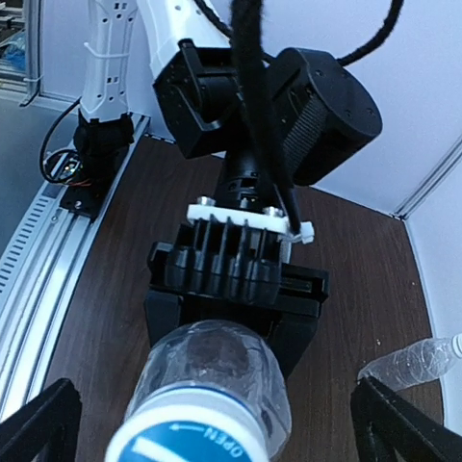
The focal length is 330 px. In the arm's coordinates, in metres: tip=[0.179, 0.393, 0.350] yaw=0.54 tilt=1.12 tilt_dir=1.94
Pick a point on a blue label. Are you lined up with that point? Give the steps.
Blue label: pixel (175, 442)
Going straight down, the gripper lands at: (131, 435)
Offset right in the picture ≈ -0.020 m (measured parallel to the ground, though from here the point appears right of the landing spot)
Offset up in the picture ≈ -0.014 m
Picture right, in the arm's axes = (cos(yaw), sin(yaw)) = (cos(0.54), sin(0.54)) = (0.858, 0.514)
Picture up, in the arm's axes = (-sin(yaw), cos(yaw)) = (-0.514, 0.858)
Move = offset right × picture right + offset up × picture up = -0.020 × (0.858, 0.514) + (-0.014) × (-0.514, 0.858) = (-0.010, -0.022) m
New position = tip + move = (0.179, 0.393) + (-0.010, -0.022) = (0.169, 0.371) m
Length of the move = √((-0.010)² + (-0.022)²) = 0.024 m
Lined up (within 0.02 m)? 0.024 ≥ 0.02, so no
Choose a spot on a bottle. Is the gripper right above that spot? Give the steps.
Bottle: pixel (423, 361)
Going straight down, the gripper lands at: (131, 435)
Offset right in the picture ≈ 0.352 m
Offset up in the picture ≈ 0.063 m
Picture right, in the arm's axes = (cos(yaw), sin(yaw)) = (cos(0.54), sin(0.54)) = (0.858, 0.514)
Picture up, in the arm's axes = (-sin(yaw), cos(yaw)) = (-0.514, 0.858)
Move = offset right × picture right + offset up × picture up = 0.352 × (0.858, 0.514) + 0.063 × (-0.514, 0.858) = (0.270, 0.235) m
New position = tip + move = (0.179, 0.393) + (0.270, 0.235) = (0.449, 0.628) m
Length of the move = √(0.270² + 0.235²) = 0.358 m
Lined up (within 0.02 m)? 0.358 ≥ 0.02, so no
